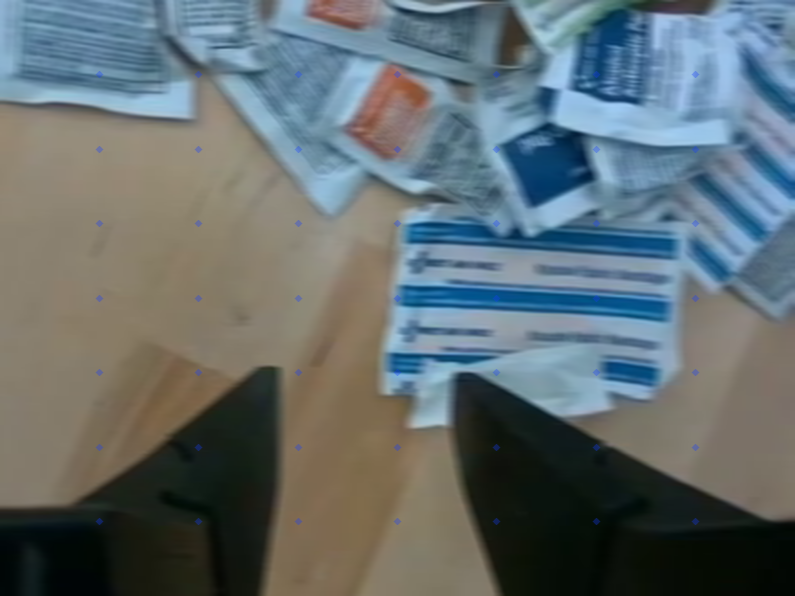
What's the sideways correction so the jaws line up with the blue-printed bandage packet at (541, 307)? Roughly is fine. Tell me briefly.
Just about 5 centimetres right.
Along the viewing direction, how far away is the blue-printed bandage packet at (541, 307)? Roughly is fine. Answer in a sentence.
The depth is 16 centimetres.
